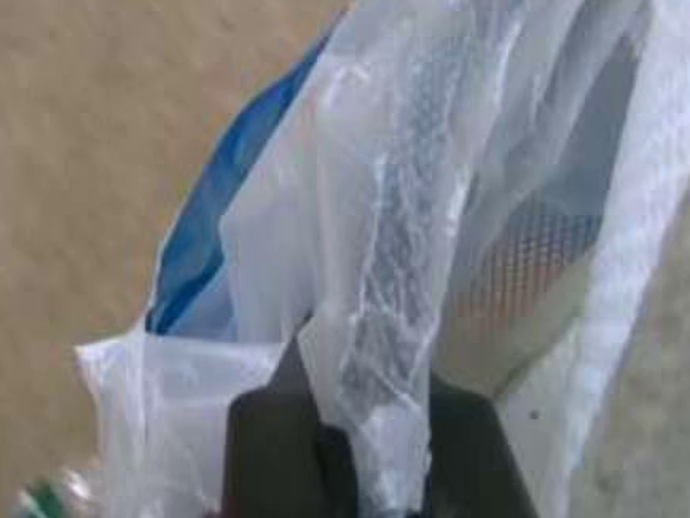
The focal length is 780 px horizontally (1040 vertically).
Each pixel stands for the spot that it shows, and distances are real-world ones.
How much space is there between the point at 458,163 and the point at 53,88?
1.416 feet

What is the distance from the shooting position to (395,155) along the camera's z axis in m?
0.123

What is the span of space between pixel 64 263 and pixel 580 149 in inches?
14.33

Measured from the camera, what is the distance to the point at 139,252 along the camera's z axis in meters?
0.490

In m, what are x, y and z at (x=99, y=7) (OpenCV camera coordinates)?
(-0.168, -0.128, 0.541)

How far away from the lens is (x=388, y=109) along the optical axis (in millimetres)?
125

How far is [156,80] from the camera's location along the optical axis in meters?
0.544

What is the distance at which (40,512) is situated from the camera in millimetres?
365

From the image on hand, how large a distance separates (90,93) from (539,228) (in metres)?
0.404

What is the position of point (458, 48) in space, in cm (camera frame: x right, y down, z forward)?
(1.8, -2.4, 12.9)

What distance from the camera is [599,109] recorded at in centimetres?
16.5

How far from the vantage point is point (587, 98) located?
16.2cm

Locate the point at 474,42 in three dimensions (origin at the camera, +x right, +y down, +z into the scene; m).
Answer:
(0.020, -0.025, 0.130)

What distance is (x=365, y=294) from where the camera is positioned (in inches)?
4.67

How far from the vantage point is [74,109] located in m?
0.501

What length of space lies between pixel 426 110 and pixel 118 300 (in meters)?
0.379

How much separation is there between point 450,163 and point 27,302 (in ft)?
1.228

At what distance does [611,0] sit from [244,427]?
9.0 centimetres
